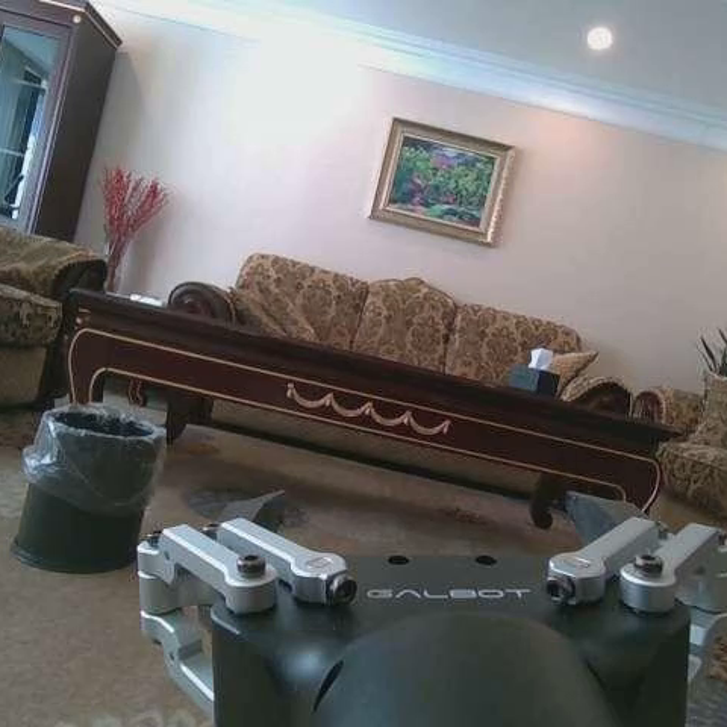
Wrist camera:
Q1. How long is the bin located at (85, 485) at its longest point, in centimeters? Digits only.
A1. 35.4

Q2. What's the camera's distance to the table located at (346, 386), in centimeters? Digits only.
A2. 163.1

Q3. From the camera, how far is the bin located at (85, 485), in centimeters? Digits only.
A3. 107.8

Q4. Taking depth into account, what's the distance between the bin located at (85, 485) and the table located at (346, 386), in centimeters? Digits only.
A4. 71.8

